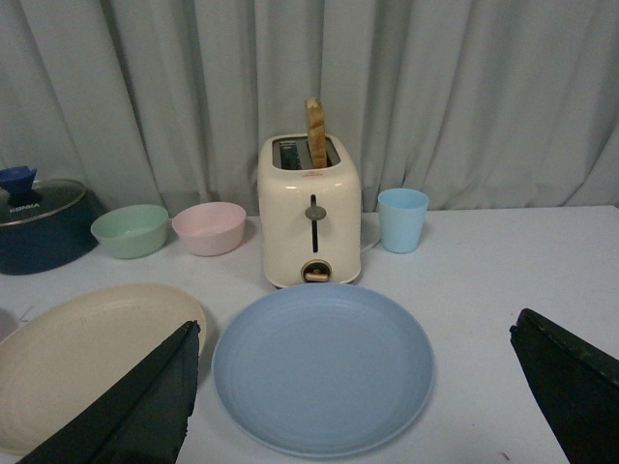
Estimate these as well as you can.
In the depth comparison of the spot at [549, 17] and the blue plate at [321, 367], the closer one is the blue plate at [321, 367].
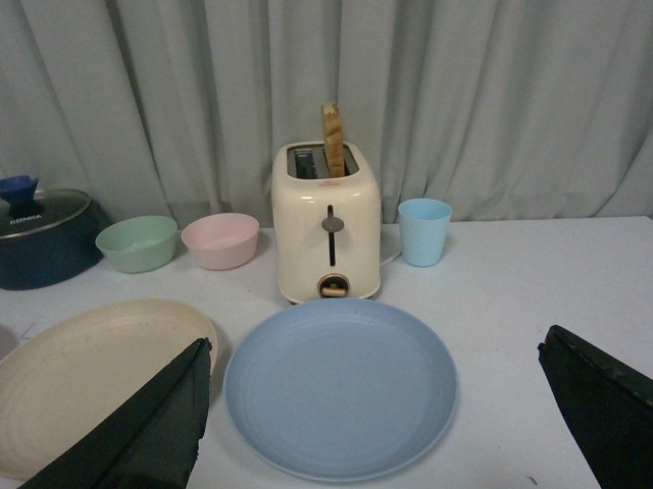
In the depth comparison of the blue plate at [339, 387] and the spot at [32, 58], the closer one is the blue plate at [339, 387].
